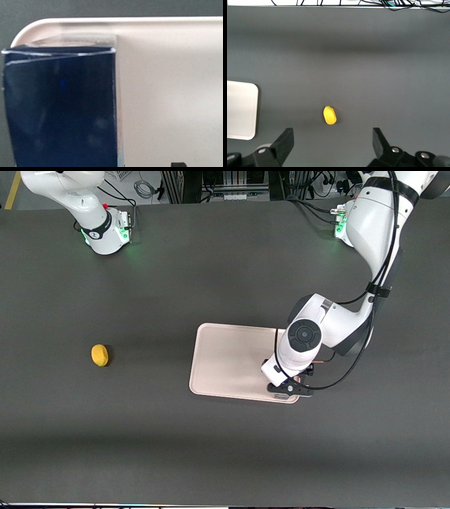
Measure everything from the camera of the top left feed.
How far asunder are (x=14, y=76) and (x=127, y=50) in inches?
4.16

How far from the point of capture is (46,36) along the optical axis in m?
0.221

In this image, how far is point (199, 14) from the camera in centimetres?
22.1

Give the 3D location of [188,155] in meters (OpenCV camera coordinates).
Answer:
(0.061, 0.057, 0.240)

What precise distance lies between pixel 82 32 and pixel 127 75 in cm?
4.7

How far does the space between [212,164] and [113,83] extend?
0.478 ft

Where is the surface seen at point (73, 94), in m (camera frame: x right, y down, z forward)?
(-0.018, 0.005, 0.139)

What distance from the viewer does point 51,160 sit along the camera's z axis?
0.482ft

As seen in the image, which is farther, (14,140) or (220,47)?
(220,47)

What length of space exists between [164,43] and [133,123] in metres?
0.067

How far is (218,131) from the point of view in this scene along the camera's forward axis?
23.6 cm

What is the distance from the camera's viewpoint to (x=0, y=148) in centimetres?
24.6

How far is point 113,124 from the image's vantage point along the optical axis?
0.466 ft

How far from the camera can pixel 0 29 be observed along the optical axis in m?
0.226

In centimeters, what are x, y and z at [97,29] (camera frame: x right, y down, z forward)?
(-1.1, -4.1, 22.0)

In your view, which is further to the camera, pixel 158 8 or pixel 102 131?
pixel 158 8

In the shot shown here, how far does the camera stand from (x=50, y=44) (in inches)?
7.62

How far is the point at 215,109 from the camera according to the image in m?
0.232

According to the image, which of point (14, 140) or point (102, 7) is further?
point (102, 7)

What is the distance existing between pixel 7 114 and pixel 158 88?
0.123 metres

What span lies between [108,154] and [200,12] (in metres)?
0.135
